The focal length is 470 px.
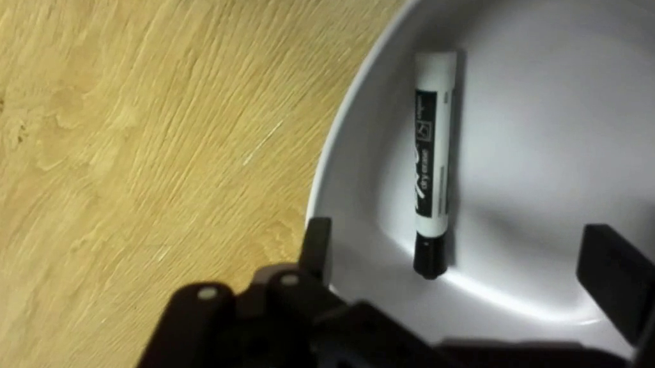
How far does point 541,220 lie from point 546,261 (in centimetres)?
2.4

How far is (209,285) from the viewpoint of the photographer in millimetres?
111

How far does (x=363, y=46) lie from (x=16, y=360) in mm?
506

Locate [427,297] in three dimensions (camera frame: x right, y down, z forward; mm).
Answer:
(53, 60, 245)

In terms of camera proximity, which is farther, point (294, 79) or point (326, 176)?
point (294, 79)

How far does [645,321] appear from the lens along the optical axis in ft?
0.391

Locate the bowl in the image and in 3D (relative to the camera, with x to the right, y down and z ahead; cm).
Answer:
[560,91], at (10.4, -4.1, 20.4)

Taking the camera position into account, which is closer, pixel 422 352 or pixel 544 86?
pixel 422 352

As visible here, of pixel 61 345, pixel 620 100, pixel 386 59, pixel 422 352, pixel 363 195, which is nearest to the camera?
pixel 422 352

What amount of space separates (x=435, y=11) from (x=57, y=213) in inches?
13.10

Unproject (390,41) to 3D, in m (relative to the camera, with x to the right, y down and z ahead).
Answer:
(0.022, -0.049, 0.163)

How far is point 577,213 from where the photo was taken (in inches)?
8.72

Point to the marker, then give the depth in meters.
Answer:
(434, 155), 0.224 meters

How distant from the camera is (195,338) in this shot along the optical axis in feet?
0.309

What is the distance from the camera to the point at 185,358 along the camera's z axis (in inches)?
3.51

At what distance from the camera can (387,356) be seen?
0.270ft

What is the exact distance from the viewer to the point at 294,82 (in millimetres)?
256

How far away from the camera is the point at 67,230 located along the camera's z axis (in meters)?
0.384
